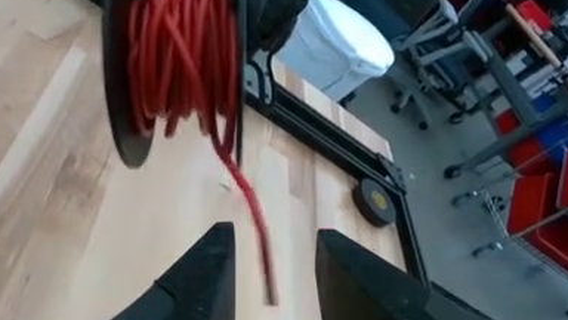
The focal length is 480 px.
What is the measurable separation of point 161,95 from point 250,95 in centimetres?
54.3

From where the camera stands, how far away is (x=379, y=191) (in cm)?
75.2

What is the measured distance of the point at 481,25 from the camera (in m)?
4.055

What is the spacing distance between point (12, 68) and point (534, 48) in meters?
3.963

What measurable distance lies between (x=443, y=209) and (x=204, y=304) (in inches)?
127.34

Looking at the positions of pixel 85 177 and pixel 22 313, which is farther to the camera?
pixel 85 177

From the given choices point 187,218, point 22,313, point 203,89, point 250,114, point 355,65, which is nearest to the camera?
point 203,89

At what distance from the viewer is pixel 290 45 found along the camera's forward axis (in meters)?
1.810

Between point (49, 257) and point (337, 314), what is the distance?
312 mm

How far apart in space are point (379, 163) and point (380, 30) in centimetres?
207.6

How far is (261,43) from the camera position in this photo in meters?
0.605

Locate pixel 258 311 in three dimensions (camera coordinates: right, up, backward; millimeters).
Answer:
(-26, -144, -453)

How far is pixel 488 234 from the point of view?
3385 millimetres

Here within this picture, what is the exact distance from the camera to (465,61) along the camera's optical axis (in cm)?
384.8

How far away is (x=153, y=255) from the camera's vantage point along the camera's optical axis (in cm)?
40.5

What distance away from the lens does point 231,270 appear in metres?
0.088

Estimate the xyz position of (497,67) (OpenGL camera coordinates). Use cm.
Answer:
(149.6, 65.4, -356.4)

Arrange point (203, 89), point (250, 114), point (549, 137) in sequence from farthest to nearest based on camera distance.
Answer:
1. point (549, 137)
2. point (250, 114)
3. point (203, 89)

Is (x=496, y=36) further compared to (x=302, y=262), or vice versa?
(x=496, y=36)

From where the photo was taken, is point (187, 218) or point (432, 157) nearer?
point (187, 218)

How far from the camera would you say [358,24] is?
1920 mm

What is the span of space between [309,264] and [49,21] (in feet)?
1.282

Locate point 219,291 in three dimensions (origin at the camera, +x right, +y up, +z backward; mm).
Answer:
(-10, -20, -73)
